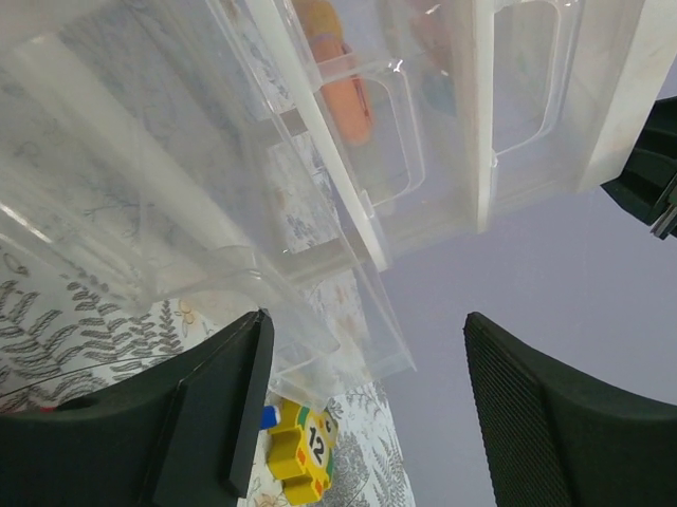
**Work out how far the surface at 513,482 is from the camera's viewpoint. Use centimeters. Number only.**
9.3

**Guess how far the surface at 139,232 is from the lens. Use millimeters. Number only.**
217

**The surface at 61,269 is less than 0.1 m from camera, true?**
nope

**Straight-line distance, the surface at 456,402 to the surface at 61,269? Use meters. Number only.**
0.533

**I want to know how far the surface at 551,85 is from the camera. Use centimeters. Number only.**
18.8

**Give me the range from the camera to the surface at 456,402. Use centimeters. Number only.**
59.6

